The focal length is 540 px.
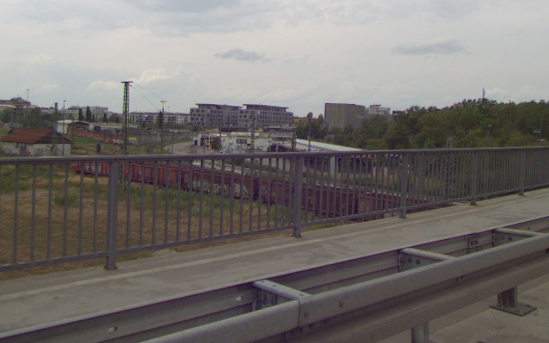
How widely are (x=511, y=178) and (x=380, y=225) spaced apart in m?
38.8

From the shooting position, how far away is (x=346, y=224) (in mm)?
51292

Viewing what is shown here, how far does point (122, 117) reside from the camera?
67.4 metres

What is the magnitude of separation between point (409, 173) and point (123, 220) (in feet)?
152

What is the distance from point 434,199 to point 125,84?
63.5 m

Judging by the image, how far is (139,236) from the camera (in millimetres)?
44580

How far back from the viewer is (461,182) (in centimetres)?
939

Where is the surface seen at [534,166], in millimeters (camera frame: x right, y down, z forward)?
(5557, -130, 11804)

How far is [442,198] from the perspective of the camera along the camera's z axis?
8.96 m

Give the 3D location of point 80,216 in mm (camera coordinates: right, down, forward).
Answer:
(-18804, 4175, 52124)

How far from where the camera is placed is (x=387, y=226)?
52.8m

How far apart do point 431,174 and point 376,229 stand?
41893 mm

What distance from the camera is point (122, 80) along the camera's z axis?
67598 mm

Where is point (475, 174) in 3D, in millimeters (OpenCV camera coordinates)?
(3599, 32, 9817)

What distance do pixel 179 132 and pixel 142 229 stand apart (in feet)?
98.0

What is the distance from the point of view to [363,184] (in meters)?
7.57

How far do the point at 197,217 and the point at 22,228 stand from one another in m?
16.0

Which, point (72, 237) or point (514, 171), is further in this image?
point (72, 237)

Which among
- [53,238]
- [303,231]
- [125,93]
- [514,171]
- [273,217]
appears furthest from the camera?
[125,93]

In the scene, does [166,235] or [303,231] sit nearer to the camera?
[166,235]

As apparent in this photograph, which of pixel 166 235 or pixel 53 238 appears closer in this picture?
pixel 53 238

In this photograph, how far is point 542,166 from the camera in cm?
1234

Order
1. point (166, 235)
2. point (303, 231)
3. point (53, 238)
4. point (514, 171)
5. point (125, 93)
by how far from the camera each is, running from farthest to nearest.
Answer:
point (125, 93)
point (303, 231)
point (166, 235)
point (53, 238)
point (514, 171)
